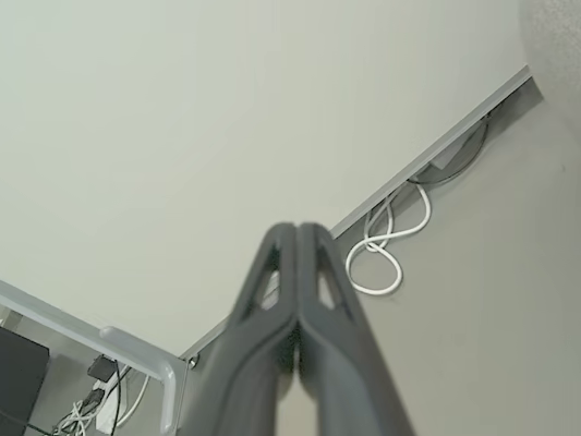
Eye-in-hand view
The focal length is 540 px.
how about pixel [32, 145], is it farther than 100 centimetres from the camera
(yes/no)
No.

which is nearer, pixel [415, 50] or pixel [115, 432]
Pixel [415, 50].

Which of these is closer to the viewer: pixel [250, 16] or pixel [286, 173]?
Pixel [250, 16].

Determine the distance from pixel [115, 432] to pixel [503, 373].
About 108 centimetres.

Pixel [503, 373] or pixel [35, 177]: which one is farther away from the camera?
Pixel [35, 177].

